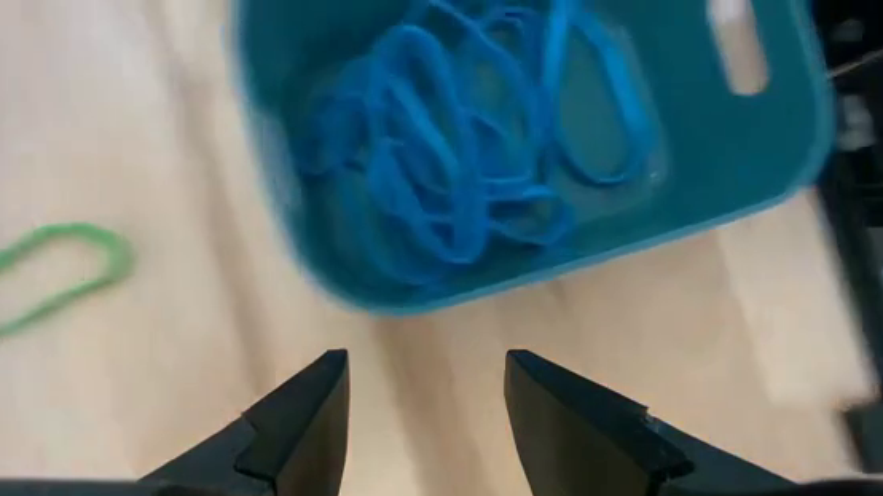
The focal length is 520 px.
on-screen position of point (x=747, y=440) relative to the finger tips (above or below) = Below
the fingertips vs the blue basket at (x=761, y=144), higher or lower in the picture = Lower
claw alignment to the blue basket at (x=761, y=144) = Right by 10.5 centimeters, then up by 4.4 centimeters
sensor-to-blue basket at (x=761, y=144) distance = 15.6 centimeters
